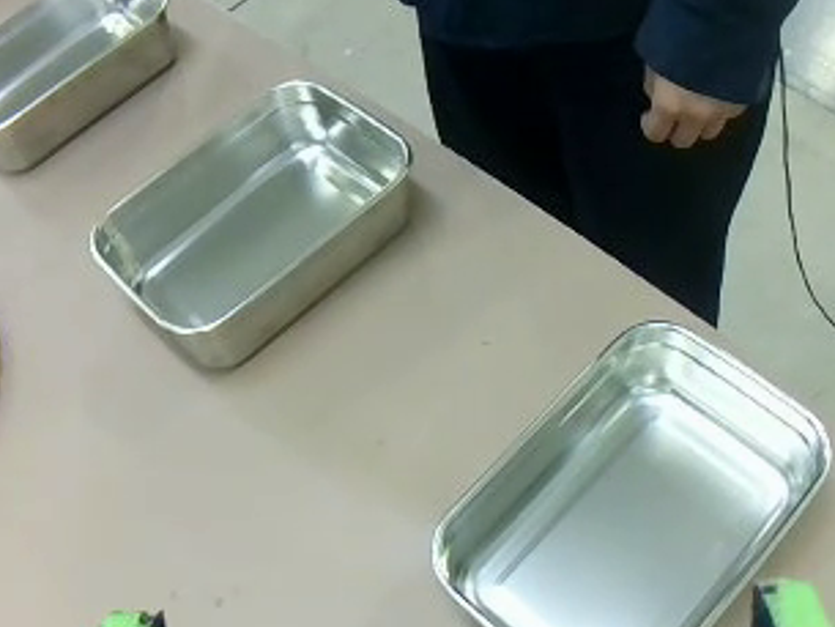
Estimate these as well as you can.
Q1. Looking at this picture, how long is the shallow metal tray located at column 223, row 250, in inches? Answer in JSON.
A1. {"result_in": 7.5}

